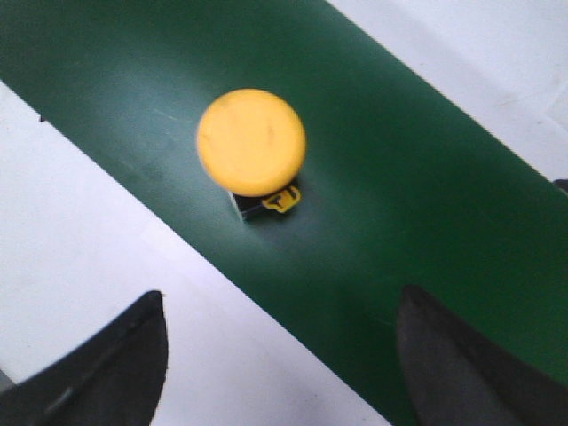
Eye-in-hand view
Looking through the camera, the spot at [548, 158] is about 30.7cm away.
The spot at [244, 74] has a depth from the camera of 23.0cm.
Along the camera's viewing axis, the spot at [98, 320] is 27.1cm out.
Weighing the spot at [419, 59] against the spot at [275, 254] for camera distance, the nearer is the spot at [275, 254].
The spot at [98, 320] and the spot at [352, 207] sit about 17.2cm from each other.
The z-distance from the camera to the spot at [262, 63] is 23.1cm.
